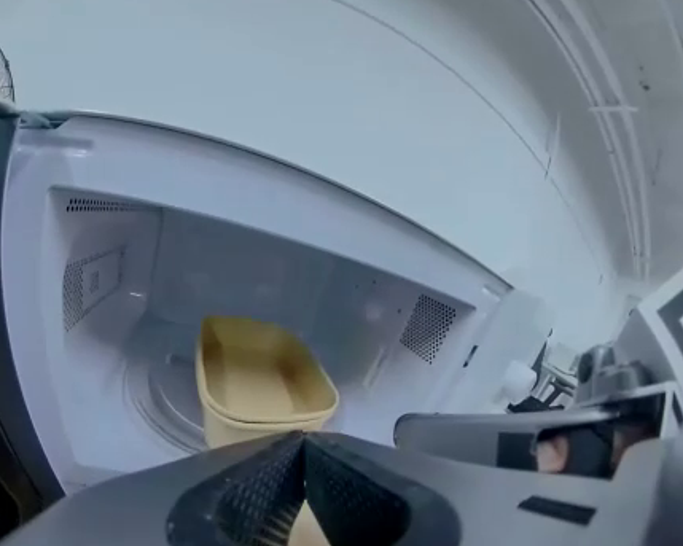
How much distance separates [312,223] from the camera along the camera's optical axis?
0.121m

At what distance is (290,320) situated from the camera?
16.24 inches

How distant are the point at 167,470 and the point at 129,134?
0.427 feet

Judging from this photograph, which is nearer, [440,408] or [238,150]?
[238,150]

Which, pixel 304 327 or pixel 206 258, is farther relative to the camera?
pixel 304 327

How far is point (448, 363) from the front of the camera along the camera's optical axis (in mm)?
218

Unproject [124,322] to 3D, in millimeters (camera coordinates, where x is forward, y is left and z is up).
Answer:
(224, 269, -54)

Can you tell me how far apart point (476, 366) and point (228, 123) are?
0.920 ft

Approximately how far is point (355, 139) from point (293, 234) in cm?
6.0

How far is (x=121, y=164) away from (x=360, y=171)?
112 mm

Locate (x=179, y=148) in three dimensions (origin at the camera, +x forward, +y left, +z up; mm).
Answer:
(84, 66, 56)

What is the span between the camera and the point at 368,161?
4.98 inches

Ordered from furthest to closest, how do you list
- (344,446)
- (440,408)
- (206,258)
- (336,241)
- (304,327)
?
(304,327)
(206,258)
(440,408)
(336,241)
(344,446)

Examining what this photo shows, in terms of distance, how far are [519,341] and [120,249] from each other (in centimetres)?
44.7

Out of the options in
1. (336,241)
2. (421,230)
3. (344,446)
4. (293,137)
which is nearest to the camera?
(344,446)

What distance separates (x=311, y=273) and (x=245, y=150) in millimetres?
323

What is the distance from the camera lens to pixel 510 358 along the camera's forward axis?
21.4 centimetres

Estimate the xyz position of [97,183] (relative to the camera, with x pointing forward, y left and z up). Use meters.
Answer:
(0.070, 0.100, 0.043)

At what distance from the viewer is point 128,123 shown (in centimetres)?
7.1

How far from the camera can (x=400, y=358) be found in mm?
268

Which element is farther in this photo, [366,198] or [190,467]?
[366,198]

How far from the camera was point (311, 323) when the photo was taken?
1.414ft

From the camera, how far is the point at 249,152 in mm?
98
